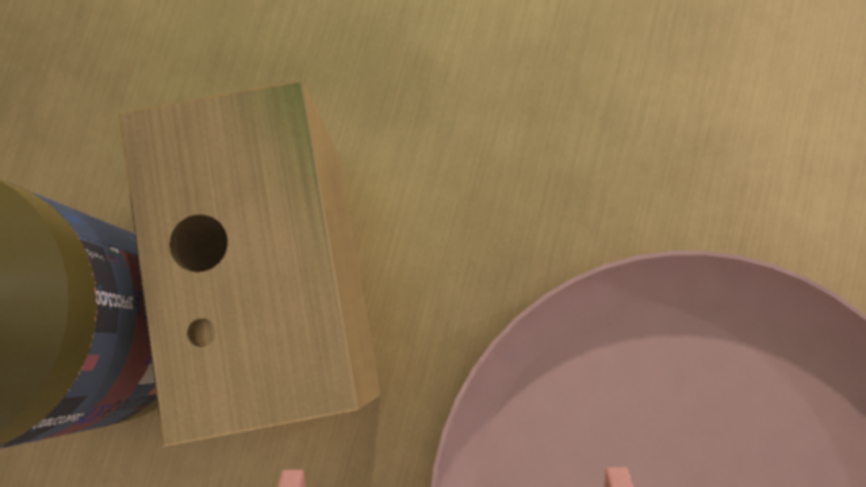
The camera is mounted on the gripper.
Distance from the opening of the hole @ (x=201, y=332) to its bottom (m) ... 0.006 m
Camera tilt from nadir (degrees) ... 8°
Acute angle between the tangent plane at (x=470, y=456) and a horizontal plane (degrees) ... 25°
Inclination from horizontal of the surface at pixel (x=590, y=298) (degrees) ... 31°
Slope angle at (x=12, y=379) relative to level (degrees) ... 55°
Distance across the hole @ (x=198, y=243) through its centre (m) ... 0.015 m
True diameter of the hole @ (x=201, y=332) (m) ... 0.007 m
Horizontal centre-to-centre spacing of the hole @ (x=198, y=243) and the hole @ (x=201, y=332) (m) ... 0.023 m
